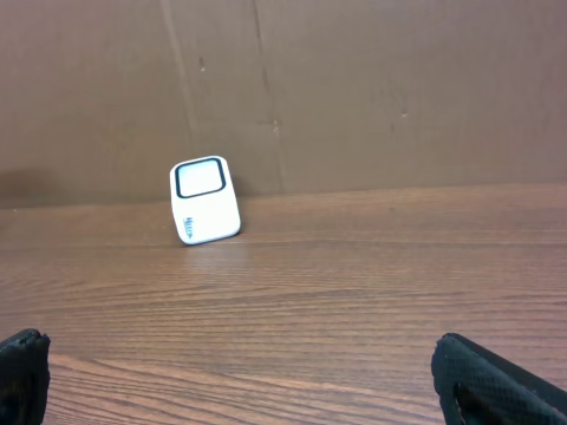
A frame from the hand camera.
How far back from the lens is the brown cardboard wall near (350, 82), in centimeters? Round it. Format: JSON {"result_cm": 55}
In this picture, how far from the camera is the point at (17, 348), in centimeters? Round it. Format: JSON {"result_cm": 8}
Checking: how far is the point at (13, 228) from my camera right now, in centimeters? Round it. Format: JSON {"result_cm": 69}
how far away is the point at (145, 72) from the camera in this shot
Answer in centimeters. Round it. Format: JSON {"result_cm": 61}
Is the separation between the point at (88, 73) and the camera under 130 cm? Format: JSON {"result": true}
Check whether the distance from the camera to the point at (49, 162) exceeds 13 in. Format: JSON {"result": true}
